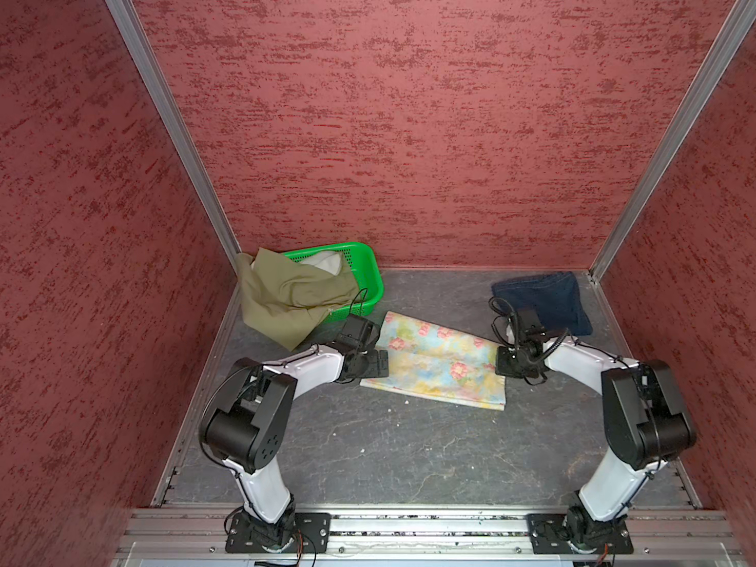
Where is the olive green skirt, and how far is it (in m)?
(285, 298), 1.141 m
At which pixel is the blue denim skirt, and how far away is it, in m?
(560, 302), 1.110 m
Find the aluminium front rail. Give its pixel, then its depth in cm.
(358, 532), 76.6 cm
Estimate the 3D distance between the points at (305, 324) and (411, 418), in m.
0.37
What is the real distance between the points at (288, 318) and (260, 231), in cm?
35.3
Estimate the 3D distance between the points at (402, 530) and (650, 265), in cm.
92.9
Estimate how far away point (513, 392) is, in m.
0.96
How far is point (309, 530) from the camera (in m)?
0.75
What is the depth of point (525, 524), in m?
0.78
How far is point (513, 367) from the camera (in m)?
0.87
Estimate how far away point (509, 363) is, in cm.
88.2
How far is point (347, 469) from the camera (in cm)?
83.7
